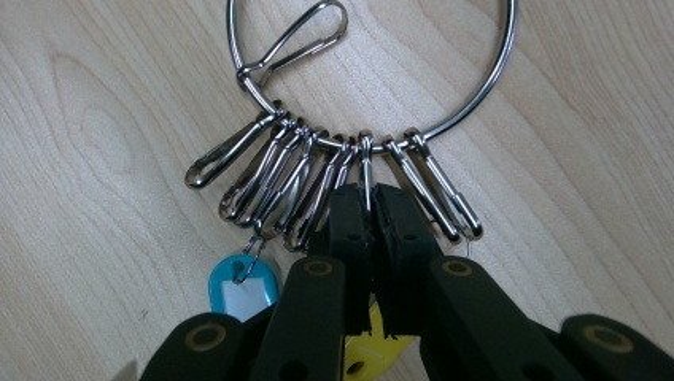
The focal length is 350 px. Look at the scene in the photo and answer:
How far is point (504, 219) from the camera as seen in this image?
0.365ft

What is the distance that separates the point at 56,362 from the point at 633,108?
0.205 meters

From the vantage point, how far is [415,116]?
0.360 feet

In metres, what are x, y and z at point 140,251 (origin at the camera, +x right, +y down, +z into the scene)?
(-0.064, 0.020, 0.112)

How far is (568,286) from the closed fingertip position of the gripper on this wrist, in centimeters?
7.2

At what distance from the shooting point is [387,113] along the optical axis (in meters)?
0.110

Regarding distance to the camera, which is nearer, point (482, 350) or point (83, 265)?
point (482, 350)

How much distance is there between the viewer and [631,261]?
111 millimetres

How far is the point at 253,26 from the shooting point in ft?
0.355

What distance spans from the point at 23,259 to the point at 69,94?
56 mm

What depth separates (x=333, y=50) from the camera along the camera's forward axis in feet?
0.356

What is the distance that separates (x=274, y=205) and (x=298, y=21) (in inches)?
2.28

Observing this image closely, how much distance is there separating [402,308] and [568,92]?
87mm

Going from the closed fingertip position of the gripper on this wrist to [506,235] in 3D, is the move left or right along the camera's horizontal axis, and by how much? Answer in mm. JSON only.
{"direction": "right", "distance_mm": 46}

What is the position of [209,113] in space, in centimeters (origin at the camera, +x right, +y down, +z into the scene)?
(-4.0, -2.4, 10.9)

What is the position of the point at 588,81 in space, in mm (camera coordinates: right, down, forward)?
(79, -34, 108)

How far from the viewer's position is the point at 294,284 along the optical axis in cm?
6.5

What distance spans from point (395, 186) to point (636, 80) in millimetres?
83

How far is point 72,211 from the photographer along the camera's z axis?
0.111 m

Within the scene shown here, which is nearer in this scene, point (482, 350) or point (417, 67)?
point (482, 350)

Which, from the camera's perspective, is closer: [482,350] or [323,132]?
[482,350]

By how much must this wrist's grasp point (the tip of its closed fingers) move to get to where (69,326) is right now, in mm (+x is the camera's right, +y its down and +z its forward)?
(-97, 39, 1)

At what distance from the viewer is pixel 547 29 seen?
0.351 feet

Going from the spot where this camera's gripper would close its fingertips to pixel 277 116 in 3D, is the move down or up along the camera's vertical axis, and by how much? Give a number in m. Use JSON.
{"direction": "up", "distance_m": 0.029}

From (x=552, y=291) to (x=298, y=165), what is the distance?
9.3 centimetres
